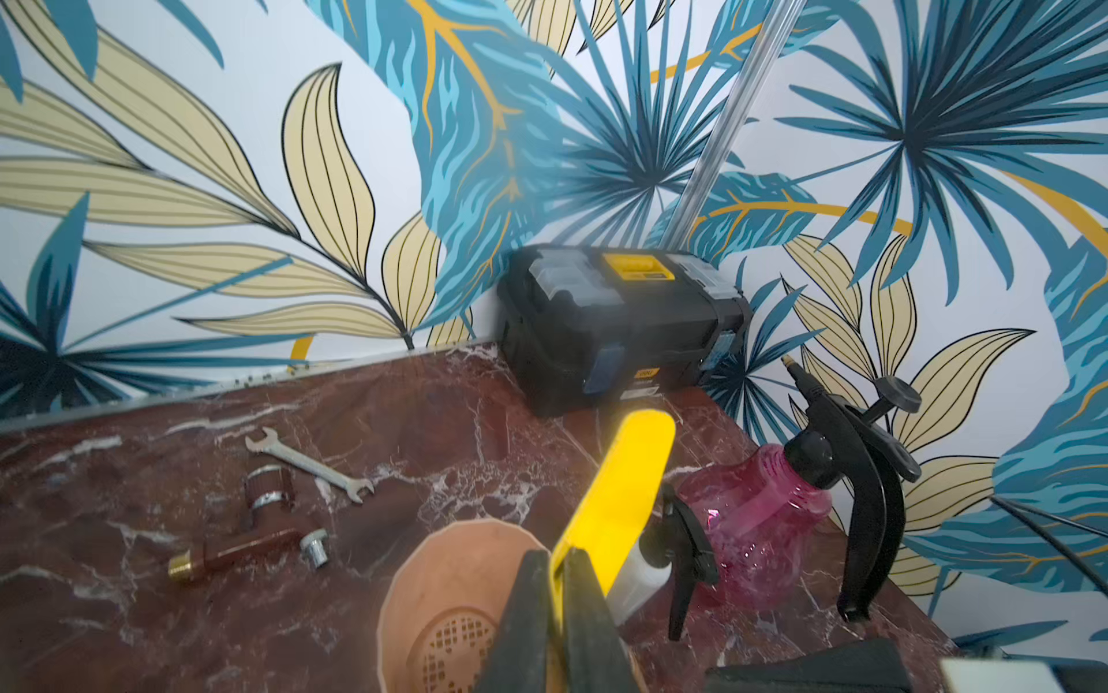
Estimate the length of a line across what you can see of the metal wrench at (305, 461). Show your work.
Physical span ≈ 12.4 cm
Endpoints: (262, 440), (362, 489)
Span in pixels = √((362 - 262)² + (489 - 440)²) = 111 px
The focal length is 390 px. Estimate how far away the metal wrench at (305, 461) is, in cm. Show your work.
Distance = focal length × physical span / span in pixels = 390 × 12.4 / 111 = 43.6 cm
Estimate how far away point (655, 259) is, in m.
0.684
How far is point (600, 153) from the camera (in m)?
0.614
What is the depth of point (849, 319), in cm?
61.0
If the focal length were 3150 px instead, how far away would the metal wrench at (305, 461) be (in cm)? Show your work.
Distance = focal length × physical span / span in pixels = 3150 × 12.4 / 111 = 351.9 cm
